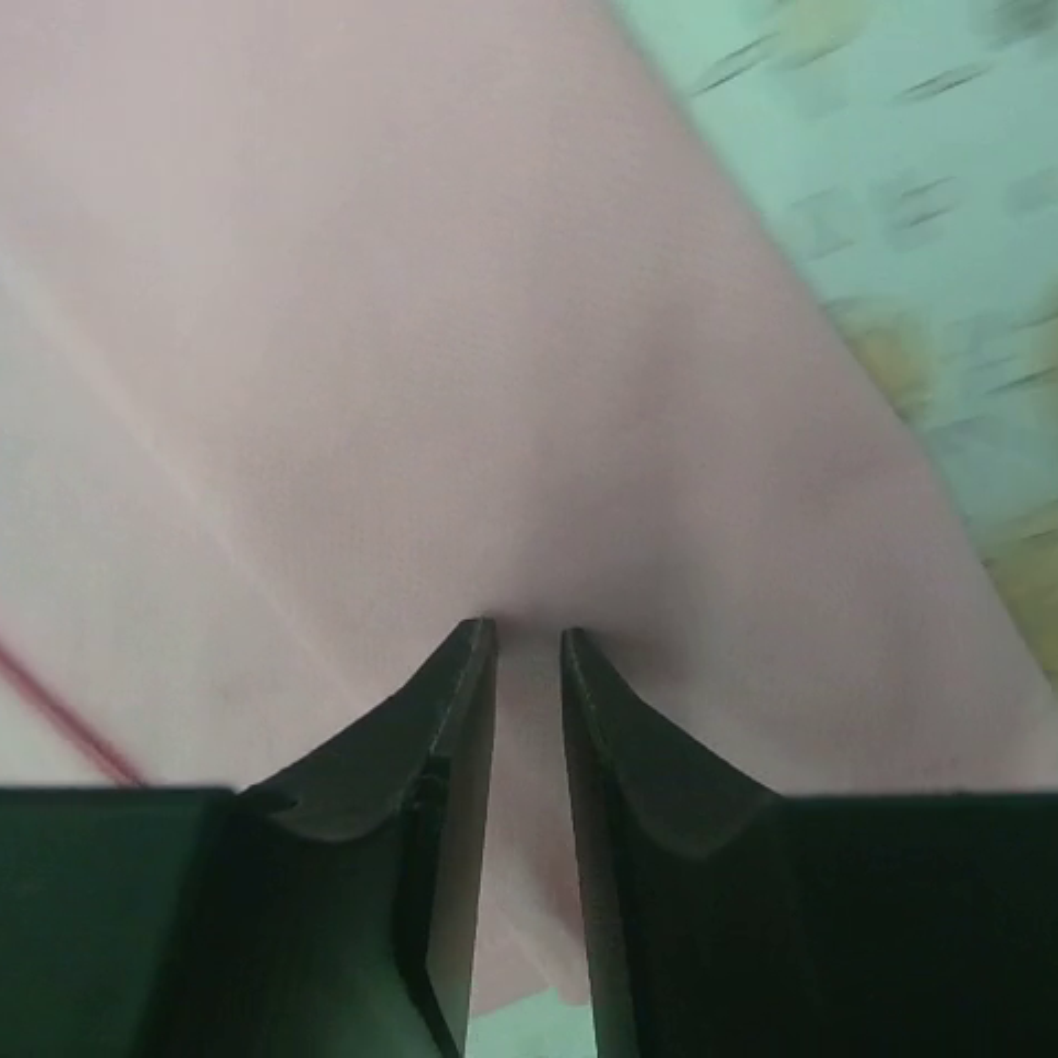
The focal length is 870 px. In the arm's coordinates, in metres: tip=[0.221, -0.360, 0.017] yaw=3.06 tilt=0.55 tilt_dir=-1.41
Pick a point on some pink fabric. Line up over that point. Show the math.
Pink fabric: pixel (369, 320)
Where the gripper would land: (526, 634)
Error right in the image ≈ -0.024 m
Error up in the image ≈ 0.053 m
Image right, in the arm's axes = (cos(yaw), sin(yaw)) = (cos(3.06), sin(3.06)) = (-0.997, 0.082)
Image up, in the arm's axes = (-sin(yaw), cos(yaw)) = (-0.082, -0.997)
Move = error right · image right + error up · image up = -0.024 · (-0.997, 0.082) + 0.053 · (-0.082, -0.997) = (0.020, -0.055) m
New position = tip + move = (0.221, -0.360) + (0.020, -0.055) = (0.241, -0.415) m
Length of the move = √(0.020² + (-0.055)²) = 0.059 m
Lined up before moving (within 0.02 m)? 0.059 ≥ 0.02, so no
